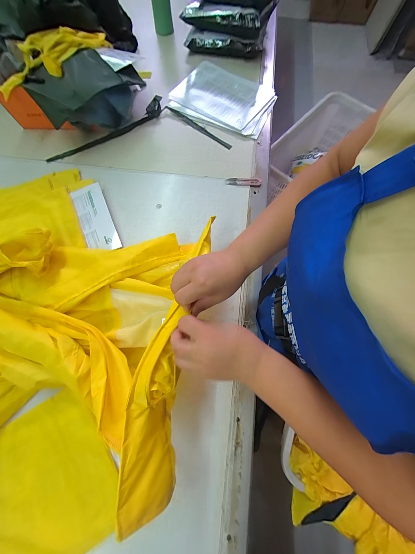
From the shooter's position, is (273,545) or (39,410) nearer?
(39,410)

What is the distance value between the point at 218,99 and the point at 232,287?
80.0 cm

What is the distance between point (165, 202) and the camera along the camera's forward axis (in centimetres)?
57.8

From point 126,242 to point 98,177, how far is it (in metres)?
0.23

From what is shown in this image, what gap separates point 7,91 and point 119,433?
845 millimetres

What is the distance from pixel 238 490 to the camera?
1.258 ft

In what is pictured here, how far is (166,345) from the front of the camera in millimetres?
298

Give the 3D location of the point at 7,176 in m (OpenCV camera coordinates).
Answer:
(-0.614, -0.308, 0.632)

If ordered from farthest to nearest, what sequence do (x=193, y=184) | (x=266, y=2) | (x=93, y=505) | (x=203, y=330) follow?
(x=266, y=2)
(x=193, y=184)
(x=93, y=505)
(x=203, y=330)

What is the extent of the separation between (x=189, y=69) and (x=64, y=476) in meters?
1.35

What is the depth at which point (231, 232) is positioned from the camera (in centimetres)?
54.7

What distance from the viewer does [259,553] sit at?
1.08m

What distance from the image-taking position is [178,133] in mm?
668

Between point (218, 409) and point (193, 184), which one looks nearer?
point (218, 409)

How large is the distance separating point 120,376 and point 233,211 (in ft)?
1.55

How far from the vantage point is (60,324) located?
41.1cm

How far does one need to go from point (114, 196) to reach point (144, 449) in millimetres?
581

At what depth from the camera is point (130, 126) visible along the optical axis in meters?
0.67

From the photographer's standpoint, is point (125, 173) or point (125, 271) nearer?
point (125, 271)

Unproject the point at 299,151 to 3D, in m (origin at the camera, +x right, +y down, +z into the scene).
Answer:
(0.761, -1.030, 1.695)

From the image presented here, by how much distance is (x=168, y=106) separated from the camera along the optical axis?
68.9 centimetres

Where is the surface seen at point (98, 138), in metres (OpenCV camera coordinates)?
(-0.356, -0.451, 0.671)

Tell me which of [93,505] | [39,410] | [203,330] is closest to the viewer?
[203,330]
